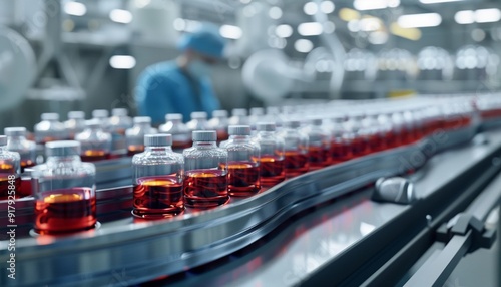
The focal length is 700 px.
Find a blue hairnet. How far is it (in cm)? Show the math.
Position in the image: (203, 41)
Endpoints: (180, 39), (224, 43)
Span in pixels = sqrt((224 - 180)**2 + (43 - 39)**2) = 44 px
True span ~ 25.0 cm
Distance from the camera = focal length * true span / span in pixels = 700 * 25.0 / 44 = 397.7 cm
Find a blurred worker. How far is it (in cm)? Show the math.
Position in the image: (182, 78)
Endpoints: (149, 115), (220, 36)
Span in pixels = sqrt((220 - 149)**2 + (115 - 36)**2) = 106 px
True span ~ 61.9 cm
Distance from the camera = focal length * true span / span in pixels = 700 * 61.9 / 106 = 408.8 cm
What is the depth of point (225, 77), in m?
5.887
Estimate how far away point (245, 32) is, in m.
5.470
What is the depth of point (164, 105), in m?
4.031
